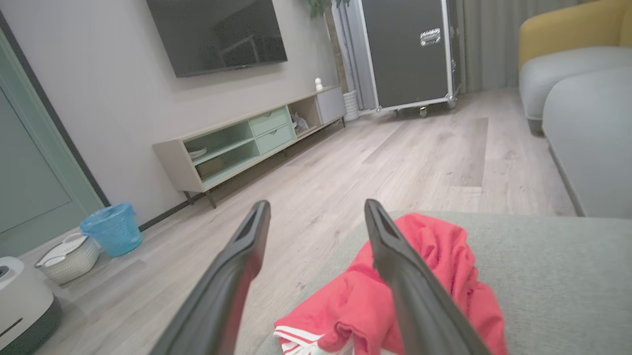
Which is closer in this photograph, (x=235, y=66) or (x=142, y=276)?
(x=142, y=276)

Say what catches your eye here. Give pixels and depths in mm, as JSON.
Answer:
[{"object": "black wheeled case", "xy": [410, 50], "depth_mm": 2153}, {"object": "TV console", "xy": [247, 143], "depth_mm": 1841}, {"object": "blue bin", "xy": [111, 230], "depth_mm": 1302}]

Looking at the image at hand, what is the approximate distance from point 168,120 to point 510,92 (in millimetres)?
3169

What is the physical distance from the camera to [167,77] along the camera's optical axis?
65.87 inches

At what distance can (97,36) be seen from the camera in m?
1.349

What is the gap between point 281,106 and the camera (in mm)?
2067

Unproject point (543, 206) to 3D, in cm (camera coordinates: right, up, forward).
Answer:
(83.3, -6.5, 85.4)

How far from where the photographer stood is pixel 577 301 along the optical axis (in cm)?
19.2

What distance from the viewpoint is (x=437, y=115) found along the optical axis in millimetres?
2340

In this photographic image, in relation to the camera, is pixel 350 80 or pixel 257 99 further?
pixel 350 80

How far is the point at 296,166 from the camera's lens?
80.21 inches

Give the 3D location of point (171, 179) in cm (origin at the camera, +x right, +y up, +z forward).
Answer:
(-105.0, 6.4, 173.4)

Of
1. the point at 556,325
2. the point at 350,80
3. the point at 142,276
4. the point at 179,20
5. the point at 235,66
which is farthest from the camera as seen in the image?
the point at 350,80

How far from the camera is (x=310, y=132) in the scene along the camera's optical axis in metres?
2.373

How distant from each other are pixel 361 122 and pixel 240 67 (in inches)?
59.17

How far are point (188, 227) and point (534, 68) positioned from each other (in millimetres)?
2431

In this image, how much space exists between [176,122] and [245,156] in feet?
1.810

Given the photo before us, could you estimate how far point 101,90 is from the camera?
1.388 metres
